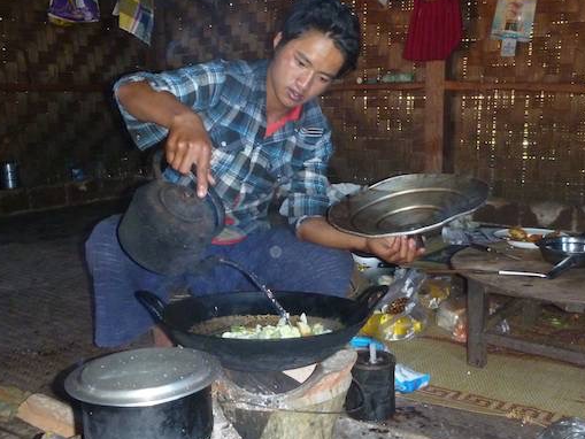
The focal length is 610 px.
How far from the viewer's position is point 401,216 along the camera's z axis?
7.24 feet

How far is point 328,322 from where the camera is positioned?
2.04m

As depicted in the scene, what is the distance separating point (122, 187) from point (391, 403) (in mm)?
6124

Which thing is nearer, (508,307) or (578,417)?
(578,417)

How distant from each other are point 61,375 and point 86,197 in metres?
4.88

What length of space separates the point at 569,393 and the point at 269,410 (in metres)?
1.50

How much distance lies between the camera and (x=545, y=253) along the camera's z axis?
276 cm

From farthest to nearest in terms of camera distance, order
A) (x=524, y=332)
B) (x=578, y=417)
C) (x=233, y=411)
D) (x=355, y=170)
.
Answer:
1. (x=355, y=170)
2. (x=524, y=332)
3. (x=578, y=417)
4. (x=233, y=411)

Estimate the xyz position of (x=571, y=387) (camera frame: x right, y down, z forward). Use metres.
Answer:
(1.23, 0.74, 2.65)

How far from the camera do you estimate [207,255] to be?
2.31 metres

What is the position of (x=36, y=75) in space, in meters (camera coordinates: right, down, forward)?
(-2.89, -1.63, 6.95)

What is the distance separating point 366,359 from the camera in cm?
237

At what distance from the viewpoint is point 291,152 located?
259 centimetres

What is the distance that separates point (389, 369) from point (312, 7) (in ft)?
4.38

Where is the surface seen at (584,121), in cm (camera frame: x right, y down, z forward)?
(236, -79, 496)

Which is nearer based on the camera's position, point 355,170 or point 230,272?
point 230,272

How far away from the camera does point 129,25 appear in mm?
6639

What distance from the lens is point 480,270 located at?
2.74m

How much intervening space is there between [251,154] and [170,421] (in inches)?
53.6

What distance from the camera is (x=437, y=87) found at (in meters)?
5.40

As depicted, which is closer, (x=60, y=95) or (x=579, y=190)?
(x=579, y=190)

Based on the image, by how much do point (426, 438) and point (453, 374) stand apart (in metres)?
0.73

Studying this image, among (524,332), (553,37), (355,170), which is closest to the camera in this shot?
(524,332)
